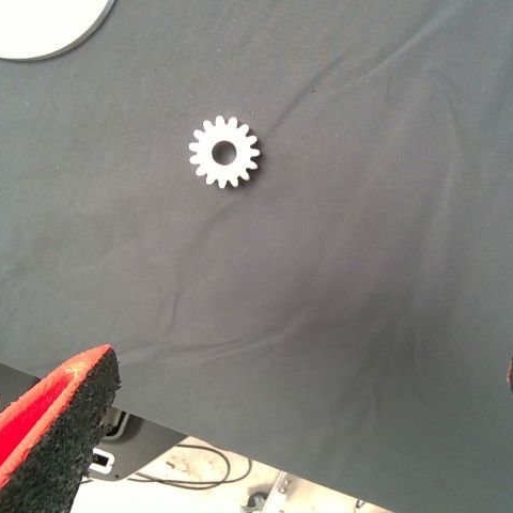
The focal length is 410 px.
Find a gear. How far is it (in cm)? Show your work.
Position in the image: (217, 134)
Edges: (224, 120), (224, 186)
Apparent size = 186 − 120 = 66 px
True size ≈ 3.8 cm
Distance = focal length × true size / apparent size = 410 × 3.8 / 66 = 23.6 cm
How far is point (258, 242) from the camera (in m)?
0.282
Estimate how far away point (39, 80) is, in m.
0.253
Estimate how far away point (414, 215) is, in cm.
27.8
